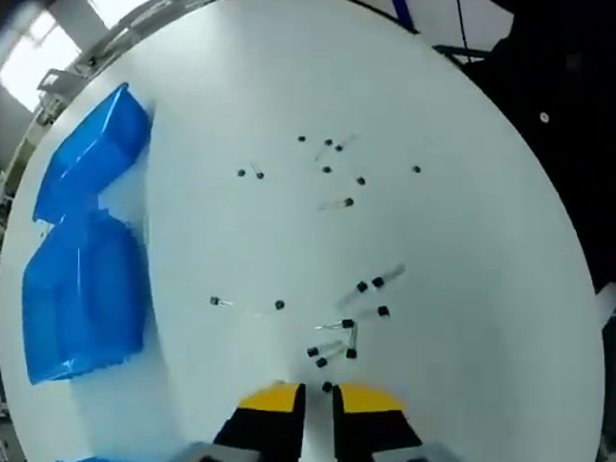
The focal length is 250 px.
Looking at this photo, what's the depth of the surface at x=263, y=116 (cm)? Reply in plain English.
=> From the lens, the surface at x=263, y=116 is about 19.0 cm away.
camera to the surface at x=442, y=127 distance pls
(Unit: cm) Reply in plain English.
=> The surface at x=442, y=127 appears at a camera distance of 16.4 cm.
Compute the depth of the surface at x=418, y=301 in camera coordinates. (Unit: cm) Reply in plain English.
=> The distance from the camera to the surface at x=418, y=301 is 12.3 cm.
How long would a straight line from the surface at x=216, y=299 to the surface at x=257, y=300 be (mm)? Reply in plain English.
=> The vector from the surface at x=216, y=299 to the surface at x=257, y=300 has a length of 27 mm.
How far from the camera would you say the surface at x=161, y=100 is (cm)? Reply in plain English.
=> In this image, the depth of the surface at x=161, y=100 is roughly 24.4 cm.
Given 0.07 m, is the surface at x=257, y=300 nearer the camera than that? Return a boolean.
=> false
